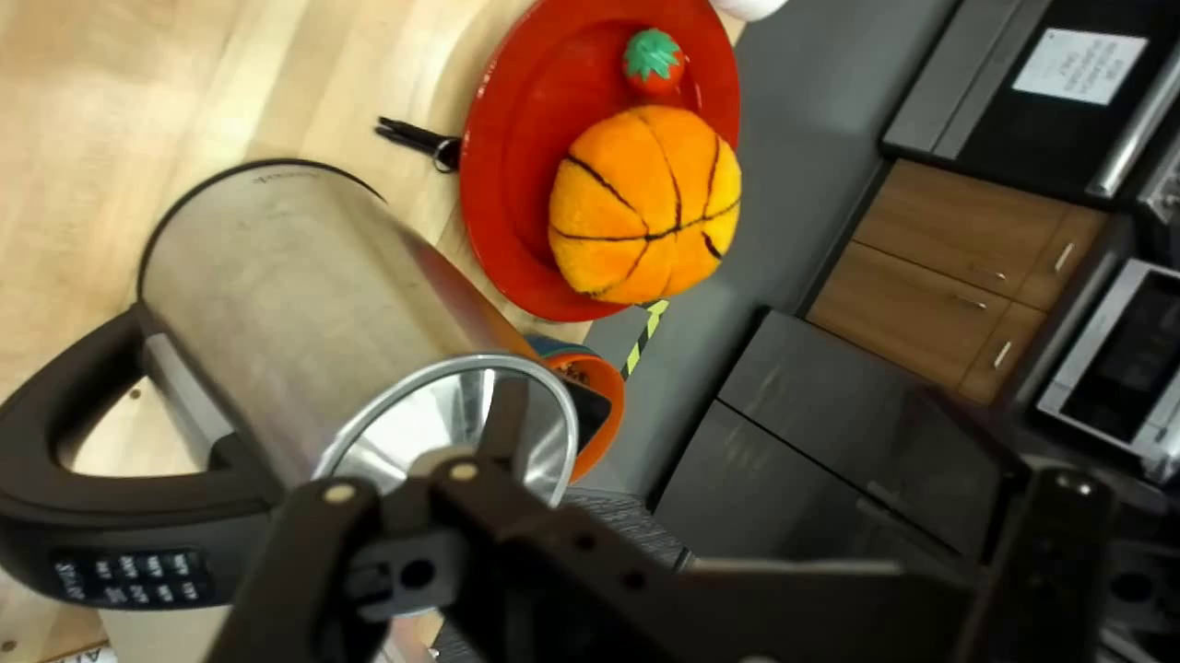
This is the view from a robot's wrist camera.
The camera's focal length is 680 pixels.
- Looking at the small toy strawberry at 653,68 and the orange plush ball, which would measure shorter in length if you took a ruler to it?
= small toy strawberry
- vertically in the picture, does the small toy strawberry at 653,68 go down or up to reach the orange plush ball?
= down
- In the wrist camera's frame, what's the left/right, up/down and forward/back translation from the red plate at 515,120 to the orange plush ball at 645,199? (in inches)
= 3.4 right; 2.2 down; 0.7 back
